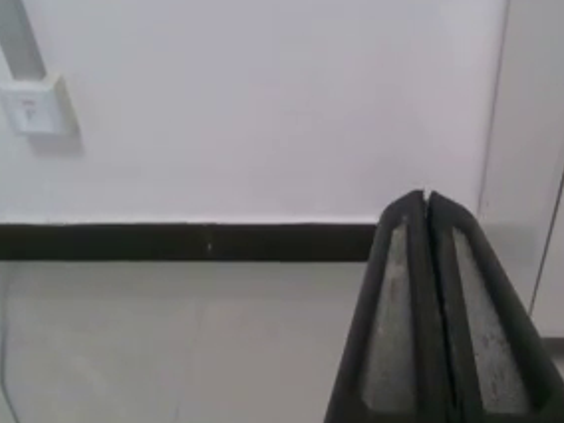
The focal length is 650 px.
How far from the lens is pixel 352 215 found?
80.6 centimetres

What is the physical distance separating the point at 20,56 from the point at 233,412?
0.430m

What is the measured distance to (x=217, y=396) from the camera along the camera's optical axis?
721 millimetres

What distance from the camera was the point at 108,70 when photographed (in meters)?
0.719

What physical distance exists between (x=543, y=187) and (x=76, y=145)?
1.715ft

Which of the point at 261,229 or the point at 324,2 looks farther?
the point at 261,229

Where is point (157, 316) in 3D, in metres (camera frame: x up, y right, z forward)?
(-0.128, -0.146, 0.802)

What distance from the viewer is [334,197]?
79.3 cm

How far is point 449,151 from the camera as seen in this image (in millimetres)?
742

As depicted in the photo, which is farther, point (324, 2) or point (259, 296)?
point (259, 296)

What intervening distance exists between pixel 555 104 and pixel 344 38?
261mm

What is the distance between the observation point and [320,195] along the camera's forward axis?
2.601 feet

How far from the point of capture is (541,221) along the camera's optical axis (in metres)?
0.516

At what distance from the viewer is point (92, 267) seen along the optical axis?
86.9 cm

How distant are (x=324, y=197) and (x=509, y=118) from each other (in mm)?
253

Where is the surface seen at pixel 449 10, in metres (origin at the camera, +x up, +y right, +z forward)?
(0.203, 0.171, 0.645)
